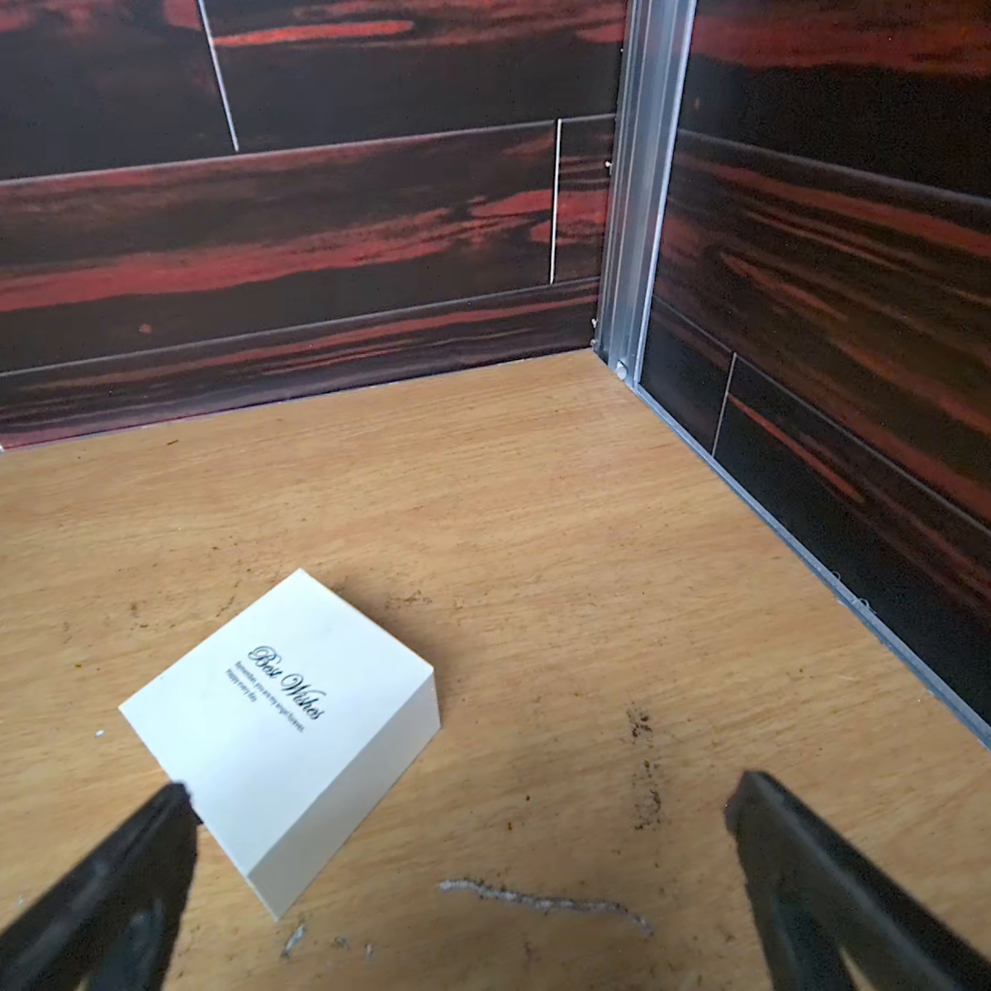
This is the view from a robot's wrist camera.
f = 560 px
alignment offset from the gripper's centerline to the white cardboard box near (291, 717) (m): left by 0.058; down by 0.060
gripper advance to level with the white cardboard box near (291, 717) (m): 0.075
